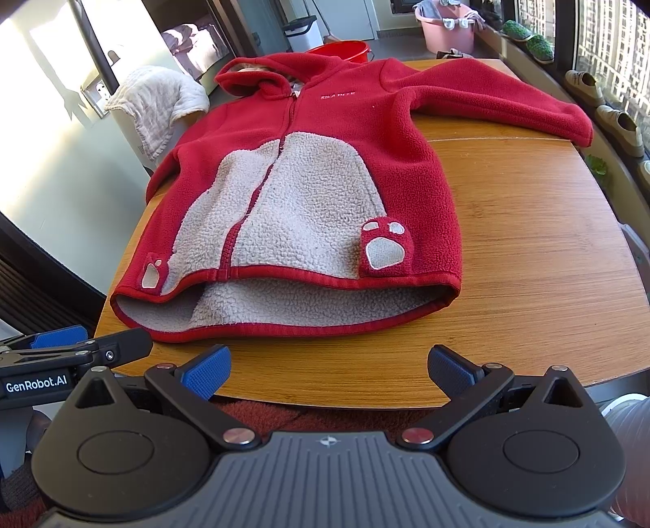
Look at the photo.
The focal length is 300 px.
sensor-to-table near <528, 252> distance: 19.3 centimeters.
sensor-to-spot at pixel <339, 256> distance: 20.2 centimeters.
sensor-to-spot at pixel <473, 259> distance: 20.4 centimeters.
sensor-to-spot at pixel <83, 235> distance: 52.2 centimeters.
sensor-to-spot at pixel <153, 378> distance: 7.6 centimeters.
